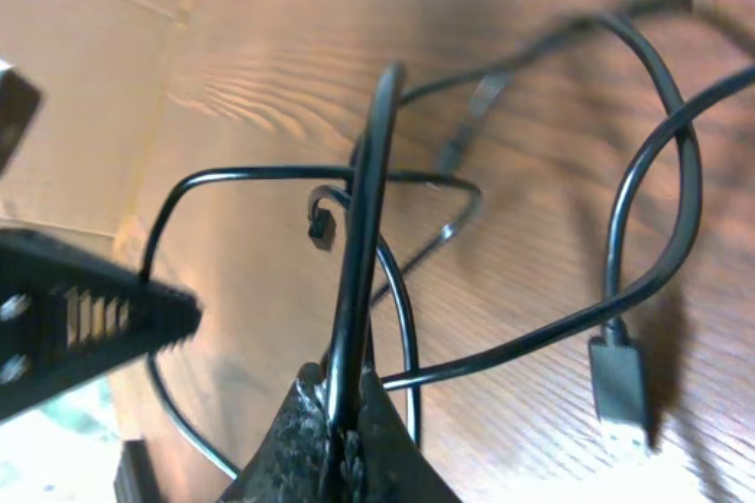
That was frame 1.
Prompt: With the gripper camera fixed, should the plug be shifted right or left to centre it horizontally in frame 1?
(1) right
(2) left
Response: (2)

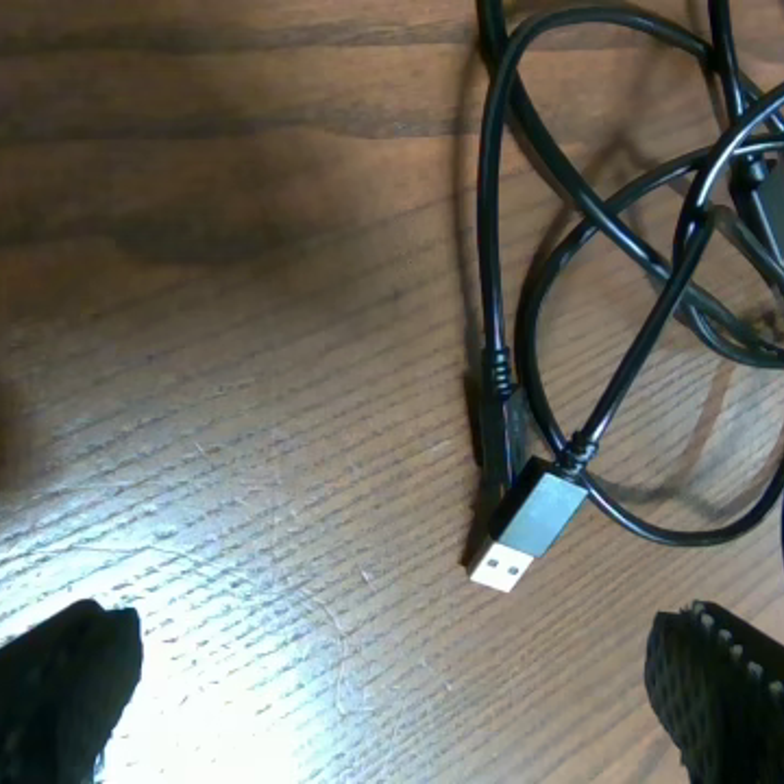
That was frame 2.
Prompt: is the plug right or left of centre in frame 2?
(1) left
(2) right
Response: (2)

